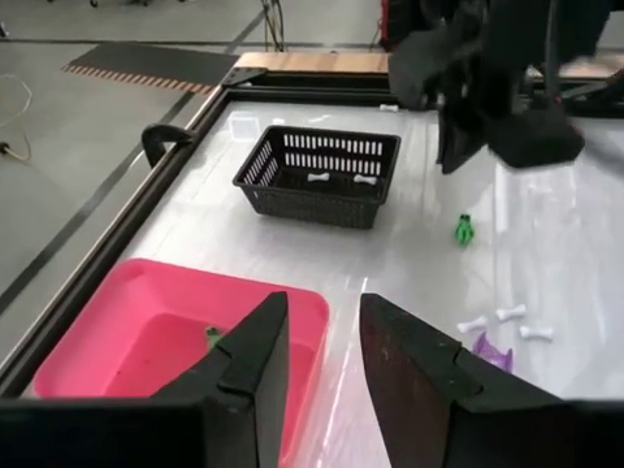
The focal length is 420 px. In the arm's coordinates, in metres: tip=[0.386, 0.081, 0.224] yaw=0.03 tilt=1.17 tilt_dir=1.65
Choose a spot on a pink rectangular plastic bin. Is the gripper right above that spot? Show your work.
Pink rectangular plastic bin: pixel (131, 343)
Spot straight below the gripper: below the picture
Gap right in the picture ≈ -0.172 m
Gap up in the picture ≈ 0.139 m
Picture right, in the arm's axes = (cos(yaw), sin(yaw)) = (cos(0.03), sin(0.03)) = (1.000, 0.030)
Picture up, in the arm's axes = (-sin(yaw), cos(yaw)) = (-0.030, 1.000)
Move = gap right × picture right + gap up × picture up = -0.172 × (1.000, 0.030) + 0.139 × (-0.030, 1.000) = (-0.176, 0.134) m
Goal = tip + move = (0.386, 0.081) + (-0.176, 0.134) = (0.210, 0.215) m
Distance to move = √((-0.176)² + 0.134²) = 0.221 m
Lined up (within 0.02 m)? 0.221 ≥ 0.02, so no
